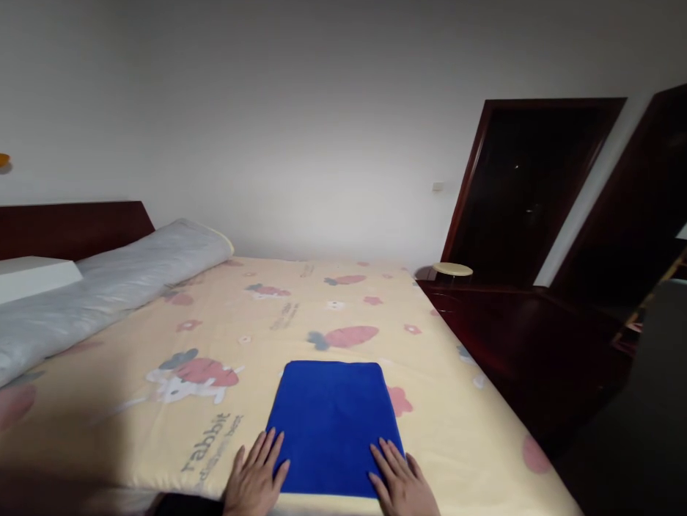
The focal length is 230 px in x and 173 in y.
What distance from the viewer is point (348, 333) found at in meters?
0.911

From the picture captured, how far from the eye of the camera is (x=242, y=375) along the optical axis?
0.686 metres

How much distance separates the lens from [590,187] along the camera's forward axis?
2.137 m

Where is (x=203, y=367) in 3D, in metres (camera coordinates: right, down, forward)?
(-0.451, 0.466, 0.704)

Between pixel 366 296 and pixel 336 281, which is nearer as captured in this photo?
pixel 366 296

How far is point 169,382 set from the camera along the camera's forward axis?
641 mm

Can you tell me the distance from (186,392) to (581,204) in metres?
3.269

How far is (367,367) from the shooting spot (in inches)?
29.26

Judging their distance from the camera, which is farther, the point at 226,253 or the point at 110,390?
the point at 226,253

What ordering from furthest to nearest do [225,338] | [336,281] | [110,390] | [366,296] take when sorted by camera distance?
[336,281]
[366,296]
[225,338]
[110,390]

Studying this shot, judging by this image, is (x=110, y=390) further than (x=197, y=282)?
No

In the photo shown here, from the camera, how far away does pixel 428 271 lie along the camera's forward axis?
7.080 ft

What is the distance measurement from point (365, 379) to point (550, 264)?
9.717ft

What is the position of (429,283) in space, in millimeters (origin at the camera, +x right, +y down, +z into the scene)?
(919, 365, 2552)

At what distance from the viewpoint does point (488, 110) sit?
1676 millimetres

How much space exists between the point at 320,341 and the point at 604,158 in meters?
2.789

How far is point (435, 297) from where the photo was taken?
7.626 feet

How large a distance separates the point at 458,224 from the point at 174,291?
2272mm

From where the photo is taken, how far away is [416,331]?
95.6cm

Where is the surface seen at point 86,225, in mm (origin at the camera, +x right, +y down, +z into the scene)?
(-1552, -260, 1244)

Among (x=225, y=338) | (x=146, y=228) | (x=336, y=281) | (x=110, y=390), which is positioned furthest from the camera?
(x=146, y=228)

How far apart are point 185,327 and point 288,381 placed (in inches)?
21.87

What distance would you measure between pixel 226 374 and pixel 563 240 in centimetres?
323.6
